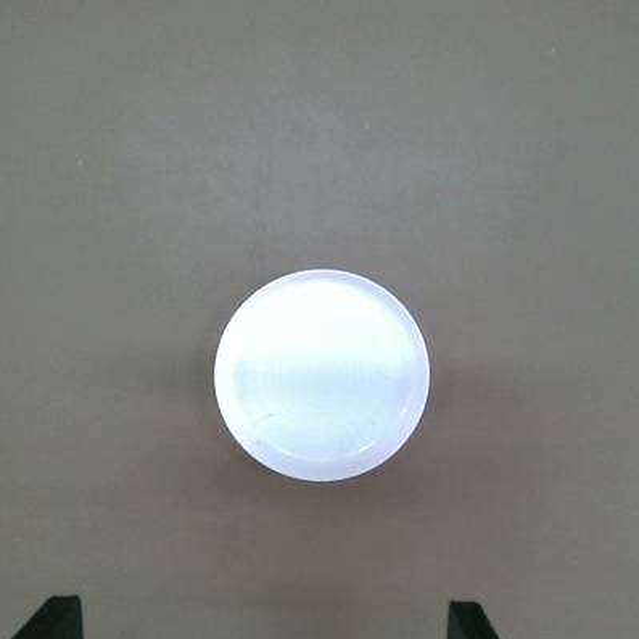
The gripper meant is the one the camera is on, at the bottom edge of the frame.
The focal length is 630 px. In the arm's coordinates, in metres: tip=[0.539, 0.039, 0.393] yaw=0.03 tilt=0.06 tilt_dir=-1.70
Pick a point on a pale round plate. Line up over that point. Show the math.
Pale round plate: pixel (324, 361)
Where the gripper would land: (299, 378)
Gap right in the image ≈ 0.022 m
Gap up in the image ≈ 0.015 m
Image right, in the arm's axes = (cos(yaw), sin(yaw)) = (cos(0.03), sin(0.03)) = (1.000, 0.030)
Image up, in the arm's axes = (-sin(yaw), cos(yaw)) = (-0.030, 1.000)
Move = gap right × image right + gap up × image up = 0.022 × (1.000, 0.030) + 0.015 × (-0.030, 1.000) = (0.022, 0.016) m
Goal = tip + move = (0.539, 0.039) + (0.022, 0.016) = (0.561, 0.055) m
Distance to move = √(0.022² + 0.016²) = 0.027 m
Lined up before moving (within 0.02 m)? 0.027 ≥ 0.02, so no
